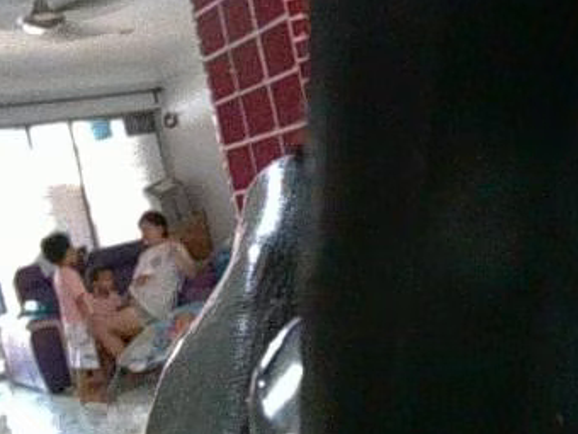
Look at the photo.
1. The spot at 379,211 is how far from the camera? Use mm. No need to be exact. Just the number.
58
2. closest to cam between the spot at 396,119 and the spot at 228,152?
spot at 396,119
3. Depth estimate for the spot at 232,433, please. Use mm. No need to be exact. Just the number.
61
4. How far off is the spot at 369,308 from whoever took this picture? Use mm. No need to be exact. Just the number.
58
